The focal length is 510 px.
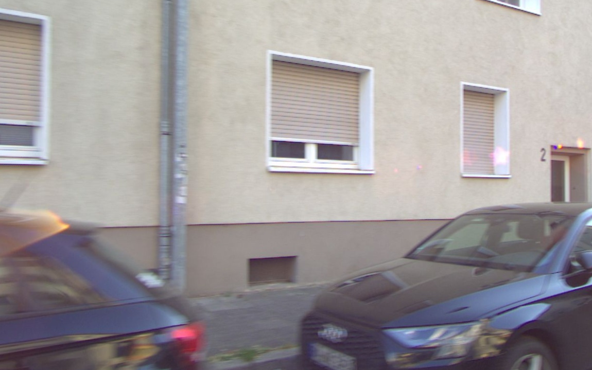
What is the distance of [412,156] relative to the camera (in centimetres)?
820

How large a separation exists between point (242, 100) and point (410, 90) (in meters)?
2.99

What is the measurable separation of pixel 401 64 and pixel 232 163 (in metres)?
3.33

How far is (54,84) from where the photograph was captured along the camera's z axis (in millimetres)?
5734

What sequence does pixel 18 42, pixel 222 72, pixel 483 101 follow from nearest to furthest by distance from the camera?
1. pixel 18 42
2. pixel 222 72
3. pixel 483 101

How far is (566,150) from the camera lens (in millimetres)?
10354

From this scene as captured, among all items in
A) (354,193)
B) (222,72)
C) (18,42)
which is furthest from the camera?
(354,193)

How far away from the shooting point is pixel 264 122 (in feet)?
22.8

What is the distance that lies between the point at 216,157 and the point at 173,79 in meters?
1.08

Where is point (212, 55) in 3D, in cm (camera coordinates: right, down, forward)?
(-108, -161, 662)

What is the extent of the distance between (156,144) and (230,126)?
3.27 ft

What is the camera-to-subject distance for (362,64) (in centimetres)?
774

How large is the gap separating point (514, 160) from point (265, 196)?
5186mm

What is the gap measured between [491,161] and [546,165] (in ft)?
4.54

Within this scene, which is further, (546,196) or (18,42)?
(546,196)

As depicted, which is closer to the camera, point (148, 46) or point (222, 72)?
point (148, 46)

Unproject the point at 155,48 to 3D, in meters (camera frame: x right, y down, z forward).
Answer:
(-1.70, -1.60, 6.24)

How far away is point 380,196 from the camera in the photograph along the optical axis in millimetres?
7920

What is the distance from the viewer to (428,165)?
8403 mm

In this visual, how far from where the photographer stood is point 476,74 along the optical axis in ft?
29.4

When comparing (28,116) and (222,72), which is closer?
(28,116)

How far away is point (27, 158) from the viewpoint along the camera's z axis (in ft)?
19.4

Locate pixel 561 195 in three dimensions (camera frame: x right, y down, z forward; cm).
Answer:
(577, 23, 1079)
